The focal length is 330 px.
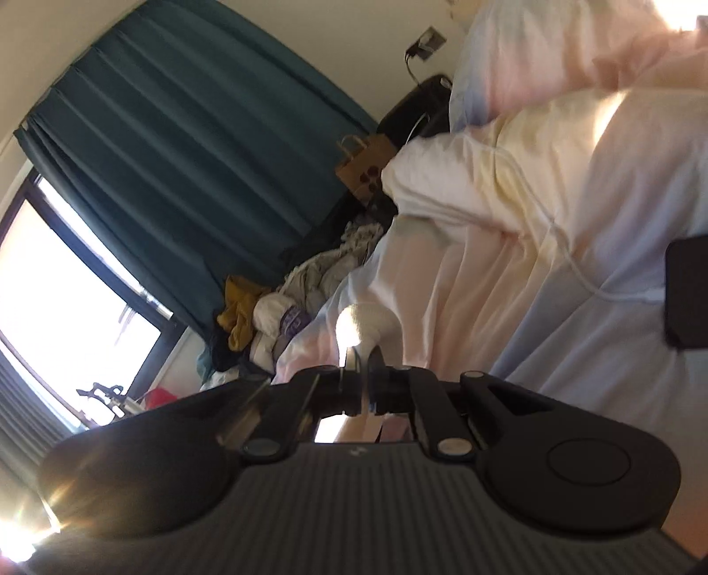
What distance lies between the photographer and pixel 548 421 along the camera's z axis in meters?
0.058

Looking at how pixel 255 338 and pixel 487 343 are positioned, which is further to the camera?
pixel 255 338

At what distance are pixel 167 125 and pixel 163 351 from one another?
1.154 m

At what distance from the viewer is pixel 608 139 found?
7.16 inches

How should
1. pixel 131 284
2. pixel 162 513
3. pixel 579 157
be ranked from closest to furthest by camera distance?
pixel 162 513, pixel 579 157, pixel 131 284

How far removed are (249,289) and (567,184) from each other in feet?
3.785

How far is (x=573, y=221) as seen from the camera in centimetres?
24.3

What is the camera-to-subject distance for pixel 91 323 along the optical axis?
1362 mm

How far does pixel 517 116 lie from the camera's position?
31.3 centimetres

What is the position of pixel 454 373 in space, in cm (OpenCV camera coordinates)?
(8.2, 8.6, 27.0)

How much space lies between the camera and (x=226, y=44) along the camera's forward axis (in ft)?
4.612

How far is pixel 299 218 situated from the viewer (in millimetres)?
1571

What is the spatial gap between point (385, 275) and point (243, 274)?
1.171 meters

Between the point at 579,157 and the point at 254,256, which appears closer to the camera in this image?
the point at 579,157

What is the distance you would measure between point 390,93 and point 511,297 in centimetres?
150.0

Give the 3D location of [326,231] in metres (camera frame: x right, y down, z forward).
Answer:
(-0.155, -0.198, 1.503)

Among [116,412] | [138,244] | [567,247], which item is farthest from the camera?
[138,244]

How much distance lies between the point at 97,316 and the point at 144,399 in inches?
22.11

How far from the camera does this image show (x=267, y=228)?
1521mm

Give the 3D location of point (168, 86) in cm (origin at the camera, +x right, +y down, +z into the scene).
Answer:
(-101.8, -100.1, 131.4)

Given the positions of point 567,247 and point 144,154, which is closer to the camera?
point 567,247

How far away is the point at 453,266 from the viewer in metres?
0.366

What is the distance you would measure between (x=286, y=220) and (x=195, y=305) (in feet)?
1.943
